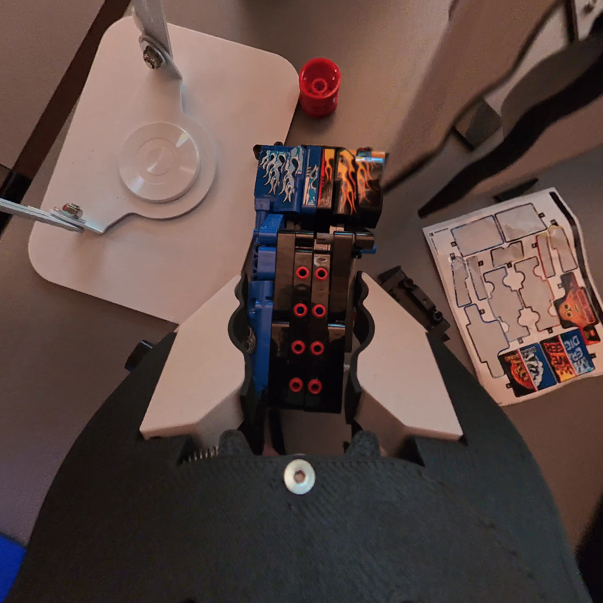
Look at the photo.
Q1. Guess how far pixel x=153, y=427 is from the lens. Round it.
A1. 0.06 metres.

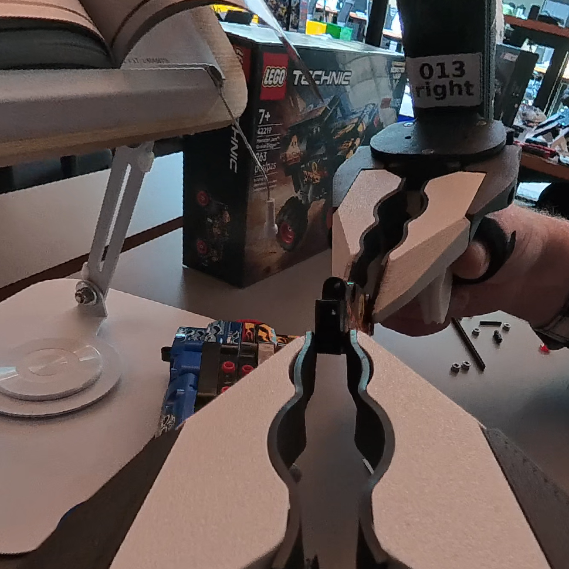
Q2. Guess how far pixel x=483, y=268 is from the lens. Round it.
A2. 0.23 metres.

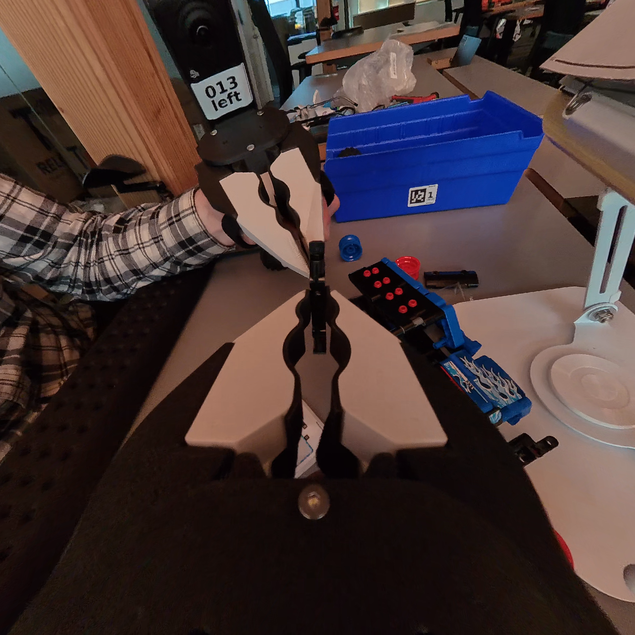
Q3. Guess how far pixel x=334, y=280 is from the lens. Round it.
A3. 0.36 metres.

